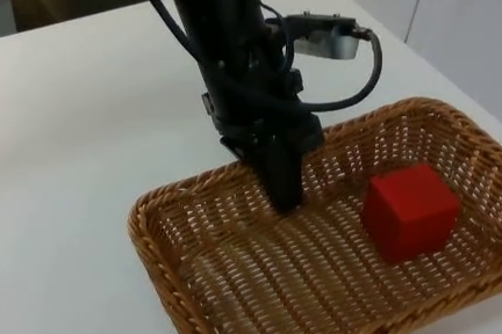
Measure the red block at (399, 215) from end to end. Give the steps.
Actual size ~ 8.2 cm
Endpoints: (365, 226), (457, 197)
Size in pixels = sqrt((457 - 365)**2 + (226 - 197)**2) = 96 px
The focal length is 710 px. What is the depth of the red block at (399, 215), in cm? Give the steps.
Depth = focal length * actual size / size in pixels = 710 * 8.2 / 96 = 60.6 cm
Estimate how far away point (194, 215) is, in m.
0.596
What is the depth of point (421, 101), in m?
0.657
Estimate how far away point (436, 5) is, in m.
0.808
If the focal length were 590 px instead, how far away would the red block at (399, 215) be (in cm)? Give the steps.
Depth = focal length * actual size / size in pixels = 590 * 8.2 / 96 = 50.4 cm
